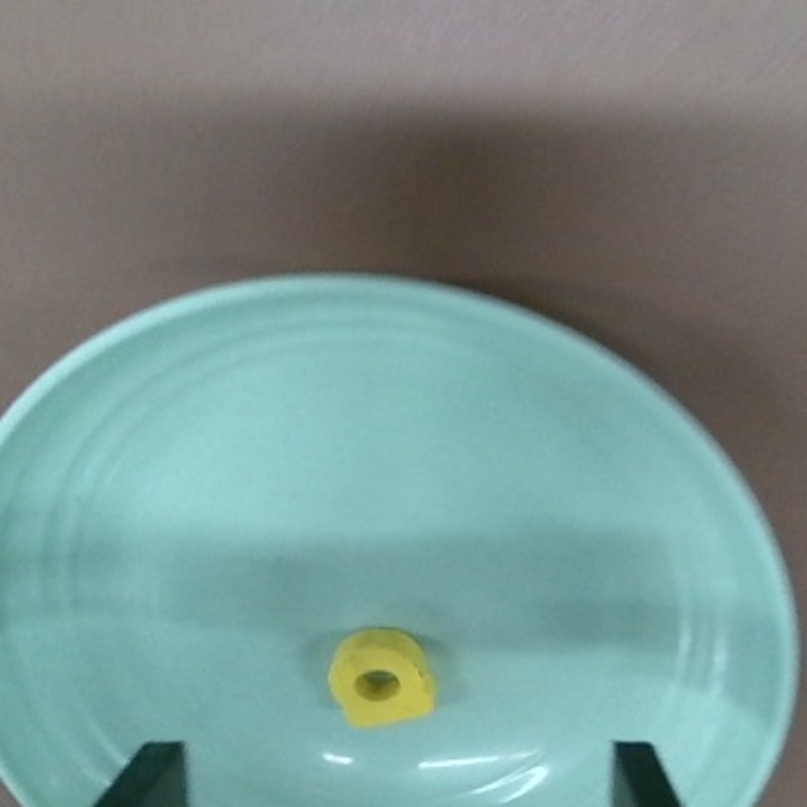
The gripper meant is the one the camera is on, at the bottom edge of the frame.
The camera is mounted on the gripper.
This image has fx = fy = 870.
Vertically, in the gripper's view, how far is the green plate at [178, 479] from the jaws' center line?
Jog 5.0 cm up.

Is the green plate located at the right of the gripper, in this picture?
no

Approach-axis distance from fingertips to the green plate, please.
4.7 cm in the pointing direction.

